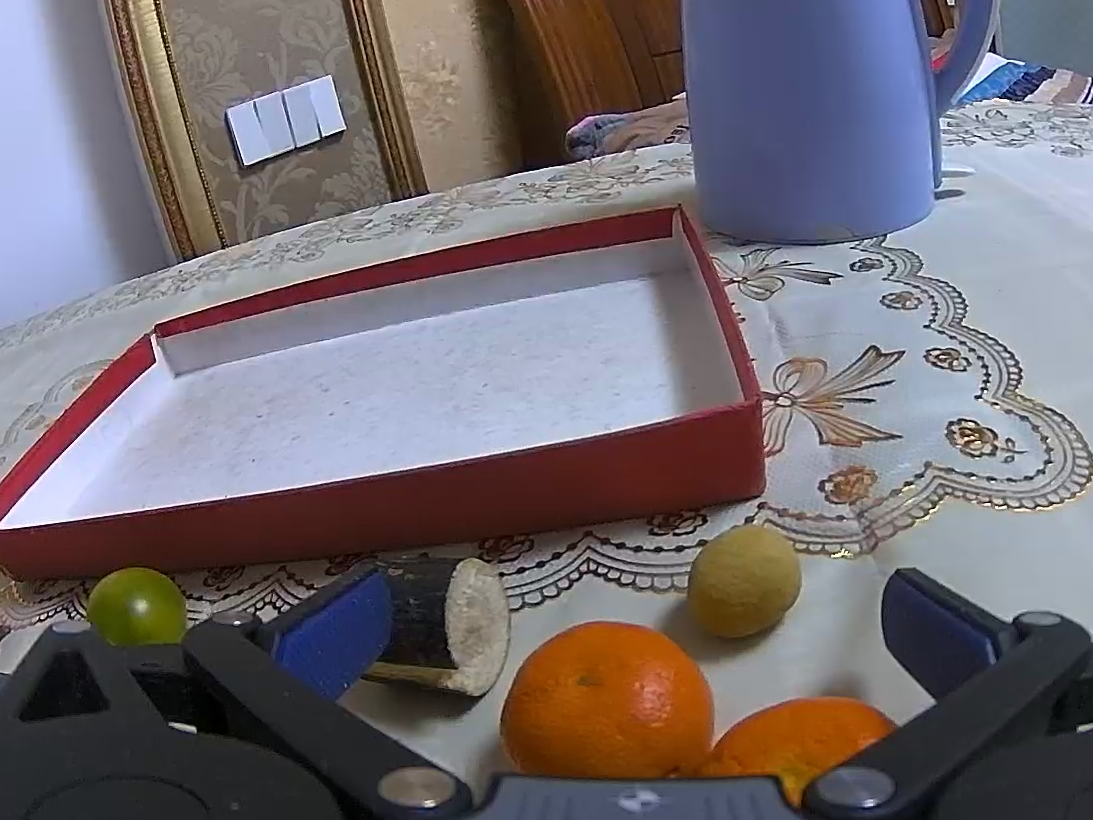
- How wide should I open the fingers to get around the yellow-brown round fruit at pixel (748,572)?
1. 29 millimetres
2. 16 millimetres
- 1.
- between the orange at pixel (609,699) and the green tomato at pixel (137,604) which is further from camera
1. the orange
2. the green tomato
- 2.
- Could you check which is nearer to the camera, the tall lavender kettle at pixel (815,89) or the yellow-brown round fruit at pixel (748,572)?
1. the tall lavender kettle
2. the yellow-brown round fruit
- 2.
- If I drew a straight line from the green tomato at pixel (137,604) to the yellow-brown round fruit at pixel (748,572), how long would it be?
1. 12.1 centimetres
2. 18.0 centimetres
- 2.
